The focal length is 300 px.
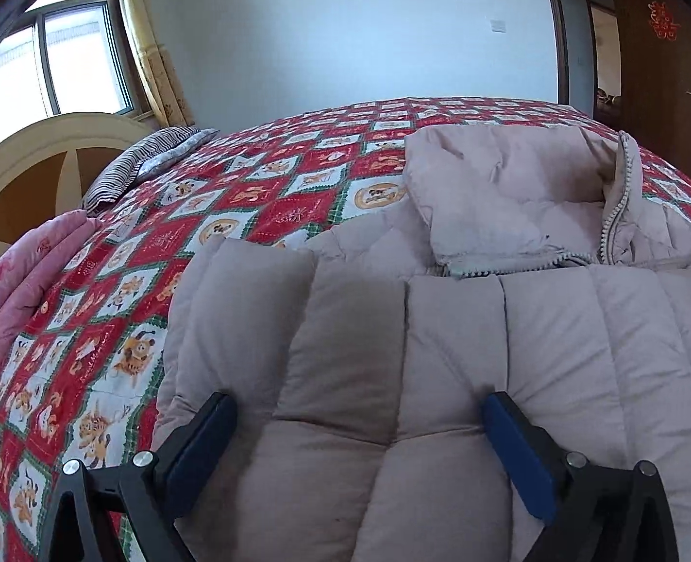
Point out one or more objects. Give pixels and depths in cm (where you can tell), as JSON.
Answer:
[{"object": "striped pillow", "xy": [126, 165], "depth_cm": 83.4}, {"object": "brown door", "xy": [661, 71]}, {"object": "headboard", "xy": [25, 168]}, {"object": "folded pink blanket", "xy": [29, 275]}]

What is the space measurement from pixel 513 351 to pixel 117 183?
1.164 meters

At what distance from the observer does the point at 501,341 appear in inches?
4.14

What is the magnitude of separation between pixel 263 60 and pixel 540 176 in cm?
212.8

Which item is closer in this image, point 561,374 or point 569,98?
point 561,374

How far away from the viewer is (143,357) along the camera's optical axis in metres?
0.192

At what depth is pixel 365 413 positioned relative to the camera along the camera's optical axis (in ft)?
0.318

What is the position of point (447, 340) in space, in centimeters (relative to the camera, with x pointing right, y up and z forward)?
(3.9, -2.2, 10.9)

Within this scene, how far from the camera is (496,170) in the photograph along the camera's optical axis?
202mm

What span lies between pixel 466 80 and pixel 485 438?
214.4 centimetres

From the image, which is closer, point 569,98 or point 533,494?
point 533,494

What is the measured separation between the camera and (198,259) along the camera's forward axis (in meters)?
0.132

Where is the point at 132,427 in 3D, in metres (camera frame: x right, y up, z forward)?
(-0.143, -0.092, 0.143)

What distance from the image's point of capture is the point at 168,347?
0.385ft

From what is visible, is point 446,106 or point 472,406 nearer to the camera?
point 472,406

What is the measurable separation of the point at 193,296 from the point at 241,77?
224.2 centimetres

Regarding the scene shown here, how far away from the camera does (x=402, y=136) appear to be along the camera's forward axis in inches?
19.19

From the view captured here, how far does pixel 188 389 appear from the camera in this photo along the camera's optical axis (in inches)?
3.99
